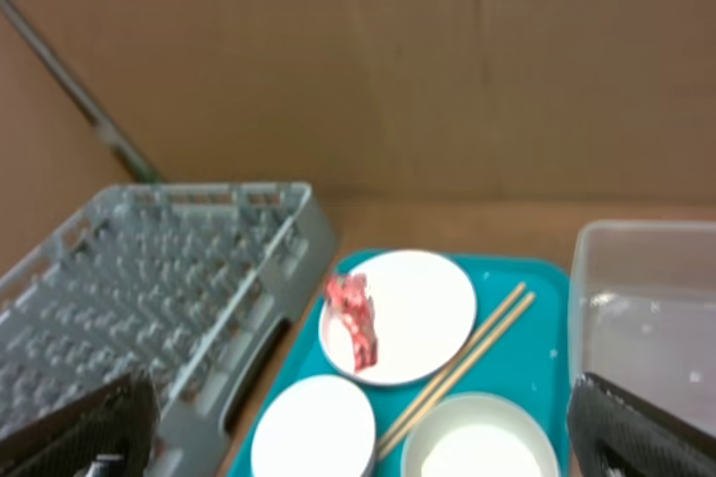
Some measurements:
[request] Distance from the jaw tips to the white bowl @ (316, 429) along the approach axis? Tell me briefly.
[reply] About 24.7 cm, forward only.
[request] How close are the fingertips to the teal tray @ (519, 371), distance-wise? Tell me briefly.
[reply] I estimate 38.0 cm.
[request] Is the white bowl @ (316, 429) on the left or right of the gripper as seen in the photo? Tell me briefly.
[reply] For the white bowl @ (316, 429), it's left.
